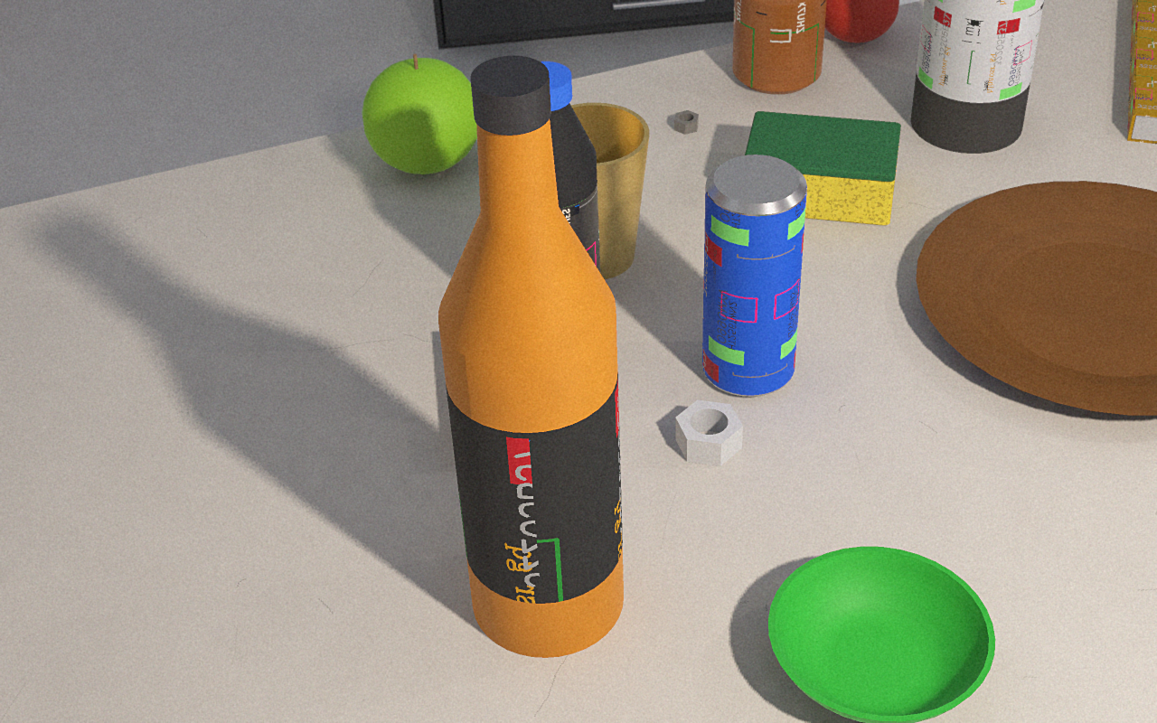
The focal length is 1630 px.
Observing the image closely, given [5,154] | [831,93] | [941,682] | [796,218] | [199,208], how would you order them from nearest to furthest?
[941,682], [796,218], [199,208], [831,93], [5,154]

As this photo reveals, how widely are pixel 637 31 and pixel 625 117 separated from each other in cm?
213.9

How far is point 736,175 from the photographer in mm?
854

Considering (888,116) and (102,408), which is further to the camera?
(888,116)

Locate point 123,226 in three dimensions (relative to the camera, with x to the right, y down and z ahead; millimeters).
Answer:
(-299, -89, 1070)

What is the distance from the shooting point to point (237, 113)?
2.901 m

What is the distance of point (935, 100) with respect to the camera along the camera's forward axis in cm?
108.6

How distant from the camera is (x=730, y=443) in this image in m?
0.878

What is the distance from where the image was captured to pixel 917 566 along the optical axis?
790mm

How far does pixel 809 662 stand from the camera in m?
0.771

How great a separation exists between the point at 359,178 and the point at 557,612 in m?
0.437

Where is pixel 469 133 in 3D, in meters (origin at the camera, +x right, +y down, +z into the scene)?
(-0.072, -0.151, 1.074)

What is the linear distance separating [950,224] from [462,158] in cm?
32.3

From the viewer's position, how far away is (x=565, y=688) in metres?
0.773

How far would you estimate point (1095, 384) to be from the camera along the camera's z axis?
0.906 meters

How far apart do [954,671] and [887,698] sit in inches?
1.34

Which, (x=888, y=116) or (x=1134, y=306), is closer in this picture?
(x=1134, y=306)
